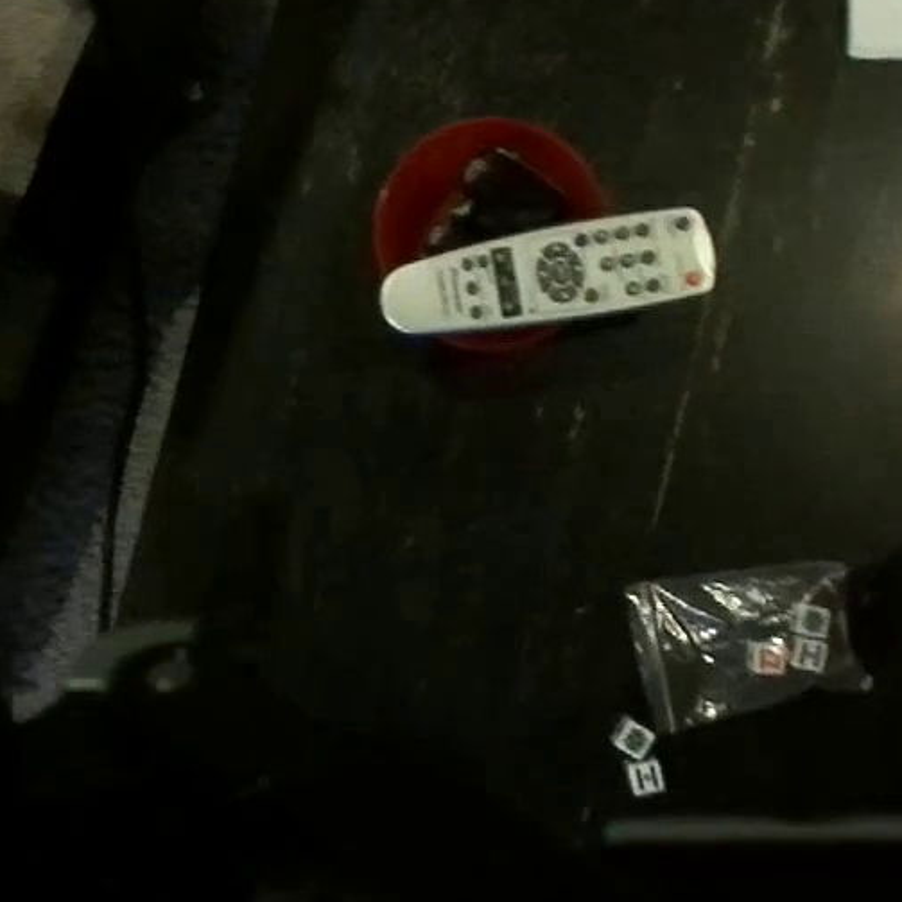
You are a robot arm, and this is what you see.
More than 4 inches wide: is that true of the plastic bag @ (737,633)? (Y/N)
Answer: N
